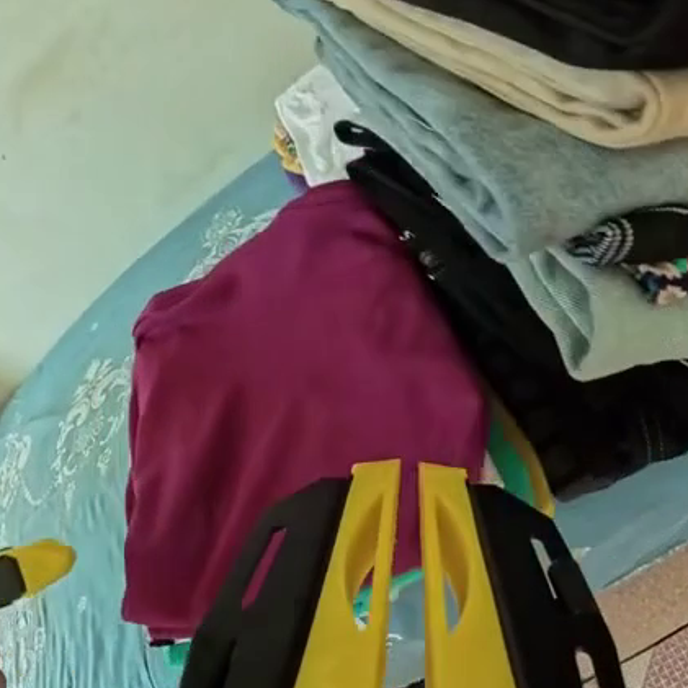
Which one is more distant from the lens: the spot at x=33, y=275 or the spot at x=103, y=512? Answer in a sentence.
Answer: That would be the spot at x=33, y=275.
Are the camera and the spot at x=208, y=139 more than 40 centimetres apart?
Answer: yep
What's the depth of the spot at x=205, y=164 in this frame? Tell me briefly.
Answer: Roughly 105.9 centimetres from the viewpoint.
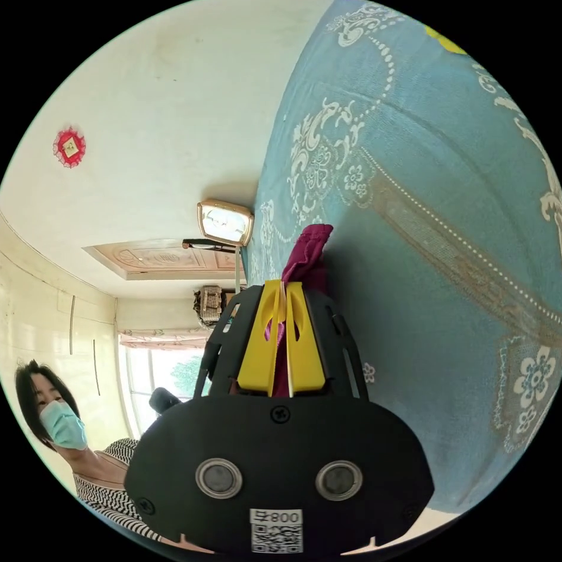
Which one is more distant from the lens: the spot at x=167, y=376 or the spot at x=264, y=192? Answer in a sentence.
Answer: That would be the spot at x=167, y=376.
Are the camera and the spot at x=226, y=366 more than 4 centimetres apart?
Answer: yep
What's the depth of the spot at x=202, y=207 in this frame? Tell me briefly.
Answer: Roughly 92.2 centimetres from the viewpoint.
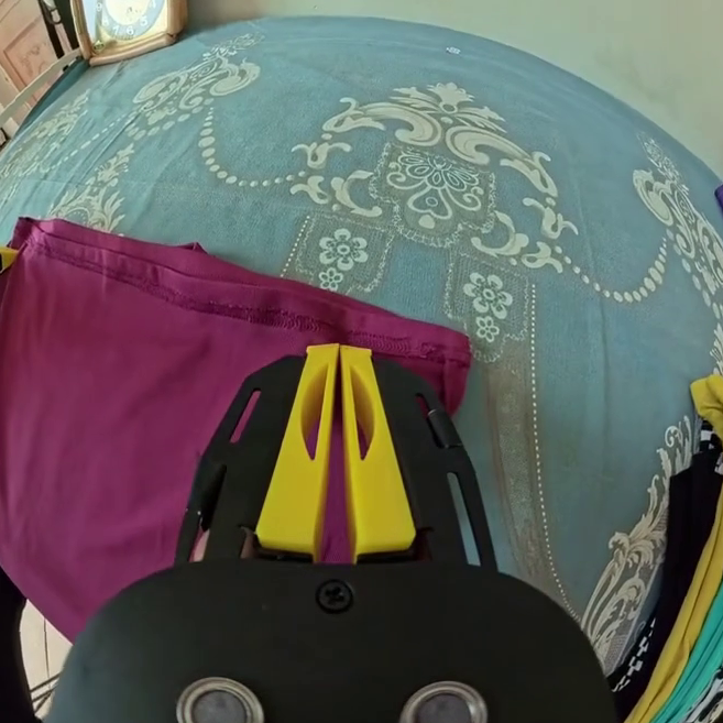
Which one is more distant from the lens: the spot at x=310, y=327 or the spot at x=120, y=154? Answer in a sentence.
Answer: That would be the spot at x=120, y=154.
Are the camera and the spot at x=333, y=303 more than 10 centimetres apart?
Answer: yep
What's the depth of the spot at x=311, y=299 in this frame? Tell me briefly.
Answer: Roughly 20.0 centimetres from the viewpoint.
